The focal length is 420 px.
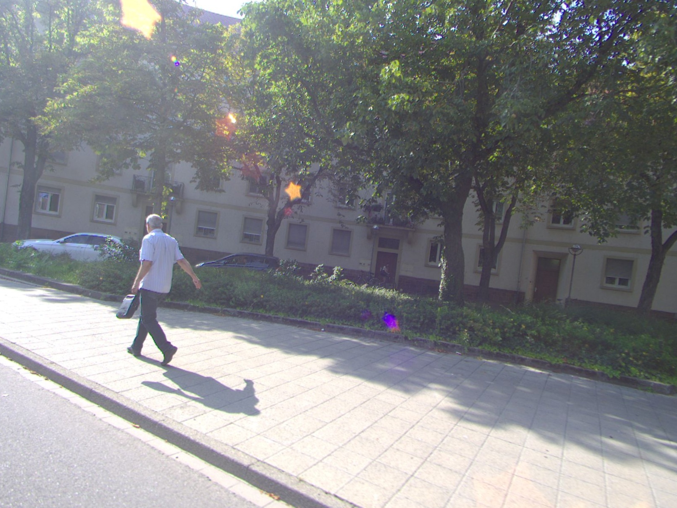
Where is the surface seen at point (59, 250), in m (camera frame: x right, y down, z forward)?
(-10.48, -0.12, 15.33)

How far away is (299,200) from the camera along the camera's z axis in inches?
1110

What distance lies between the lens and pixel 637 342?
23.9ft

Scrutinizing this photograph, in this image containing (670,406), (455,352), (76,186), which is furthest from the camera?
(76,186)

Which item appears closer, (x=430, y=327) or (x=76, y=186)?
(x=430, y=327)

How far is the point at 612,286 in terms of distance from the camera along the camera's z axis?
2355cm

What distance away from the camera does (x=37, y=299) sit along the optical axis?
7.75 m

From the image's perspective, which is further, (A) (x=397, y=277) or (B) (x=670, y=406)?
(A) (x=397, y=277)

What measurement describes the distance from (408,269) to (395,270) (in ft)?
2.99

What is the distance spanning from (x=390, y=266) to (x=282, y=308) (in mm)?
19978

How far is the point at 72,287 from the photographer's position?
882cm

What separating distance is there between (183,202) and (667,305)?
2795 cm

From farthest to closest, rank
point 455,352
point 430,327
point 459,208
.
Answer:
point 459,208 > point 430,327 > point 455,352

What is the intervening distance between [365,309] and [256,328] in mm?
2165

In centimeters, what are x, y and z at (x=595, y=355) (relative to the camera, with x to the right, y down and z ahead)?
(417, 158, 688)

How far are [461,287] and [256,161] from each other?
7.04 m

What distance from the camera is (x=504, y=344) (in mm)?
7198

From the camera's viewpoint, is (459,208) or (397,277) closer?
(459,208)

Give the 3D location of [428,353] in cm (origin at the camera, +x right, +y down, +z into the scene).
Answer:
(149, 158, 691)

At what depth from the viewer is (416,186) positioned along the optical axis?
489 inches

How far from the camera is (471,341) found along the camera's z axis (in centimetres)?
731

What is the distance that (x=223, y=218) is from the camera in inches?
1082

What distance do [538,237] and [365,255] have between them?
10379 mm
